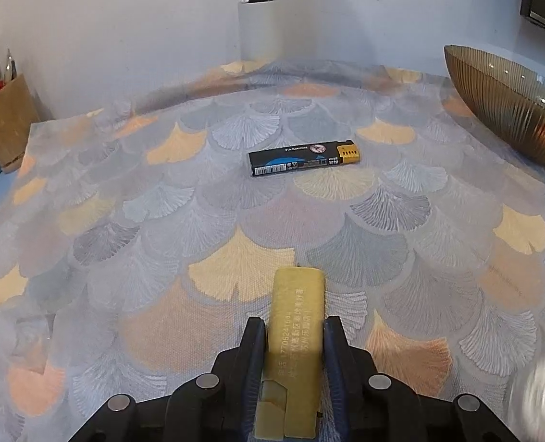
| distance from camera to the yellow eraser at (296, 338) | 4.3 inches |
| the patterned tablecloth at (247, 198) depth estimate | 7.5 inches |
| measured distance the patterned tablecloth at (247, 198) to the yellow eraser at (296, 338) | 4.1 inches |
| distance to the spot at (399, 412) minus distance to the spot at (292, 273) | -3.0 inches |
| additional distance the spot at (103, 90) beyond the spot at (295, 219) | 7.1 inches |
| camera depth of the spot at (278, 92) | 10.8 inches |
